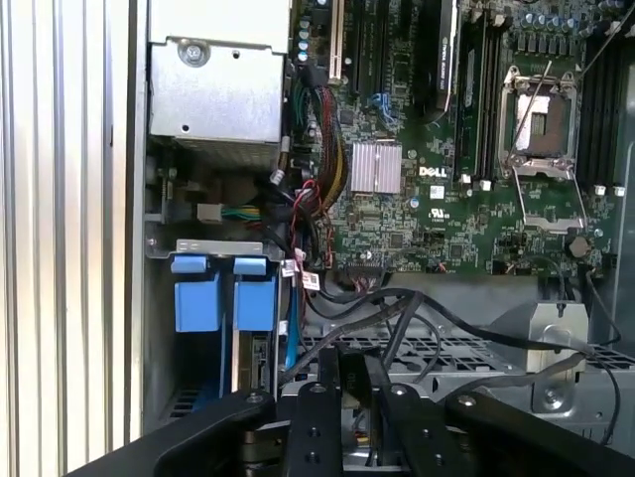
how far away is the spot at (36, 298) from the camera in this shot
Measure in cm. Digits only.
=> 33.7
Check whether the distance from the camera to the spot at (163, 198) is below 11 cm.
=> no
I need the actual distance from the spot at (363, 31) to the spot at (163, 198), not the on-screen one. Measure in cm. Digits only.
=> 23.6
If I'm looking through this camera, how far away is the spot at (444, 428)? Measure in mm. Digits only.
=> 90
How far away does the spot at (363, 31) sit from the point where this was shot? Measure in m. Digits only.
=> 0.335
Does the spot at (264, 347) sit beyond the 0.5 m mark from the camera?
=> no
